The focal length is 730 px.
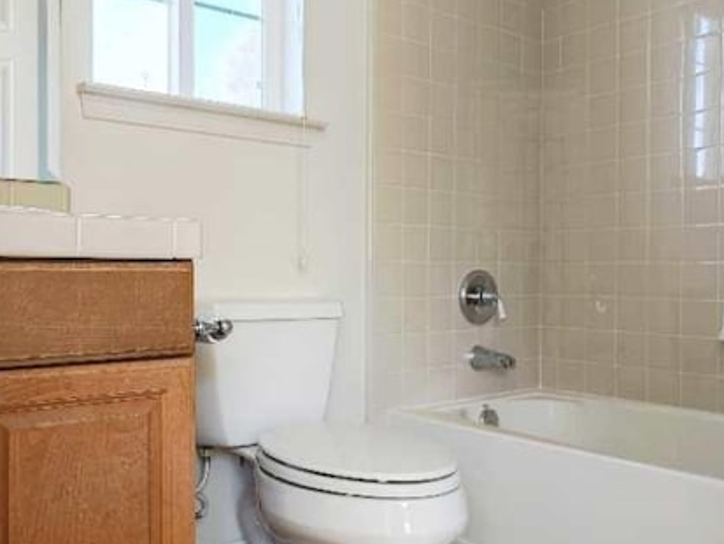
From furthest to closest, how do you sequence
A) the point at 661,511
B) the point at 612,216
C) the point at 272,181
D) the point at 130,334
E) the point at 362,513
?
1. the point at 612,216
2. the point at 272,181
3. the point at 661,511
4. the point at 362,513
5. the point at 130,334

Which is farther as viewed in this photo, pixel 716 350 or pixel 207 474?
pixel 716 350

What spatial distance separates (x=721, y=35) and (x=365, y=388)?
1.47 meters

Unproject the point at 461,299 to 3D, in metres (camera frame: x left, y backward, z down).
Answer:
(-0.32, -2.39, 0.09)

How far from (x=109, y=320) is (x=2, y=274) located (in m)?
0.16

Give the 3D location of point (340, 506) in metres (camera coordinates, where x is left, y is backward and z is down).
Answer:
(0.04, -1.37, 0.44)

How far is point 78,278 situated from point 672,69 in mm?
1959

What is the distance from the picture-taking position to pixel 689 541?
5.11 feet

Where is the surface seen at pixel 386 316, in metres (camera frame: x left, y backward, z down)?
(-0.07, -2.20, 0.13)

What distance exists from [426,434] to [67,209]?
1.16 meters

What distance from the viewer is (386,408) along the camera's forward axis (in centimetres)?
219

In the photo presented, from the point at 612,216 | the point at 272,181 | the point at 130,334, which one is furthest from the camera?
the point at 612,216

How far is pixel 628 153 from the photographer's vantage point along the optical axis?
2.42 m

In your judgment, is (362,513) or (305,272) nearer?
(362,513)

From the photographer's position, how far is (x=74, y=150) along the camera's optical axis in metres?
1.66

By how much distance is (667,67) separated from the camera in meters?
2.31

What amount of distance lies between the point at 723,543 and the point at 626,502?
21 centimetres

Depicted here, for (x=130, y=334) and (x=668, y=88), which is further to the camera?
(x=668, y=88)

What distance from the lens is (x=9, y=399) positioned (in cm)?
100

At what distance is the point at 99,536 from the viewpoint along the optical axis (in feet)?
3.50

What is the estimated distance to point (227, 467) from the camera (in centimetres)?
190

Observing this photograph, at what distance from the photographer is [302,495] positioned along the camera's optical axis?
1419 mm

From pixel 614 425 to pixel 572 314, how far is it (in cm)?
41
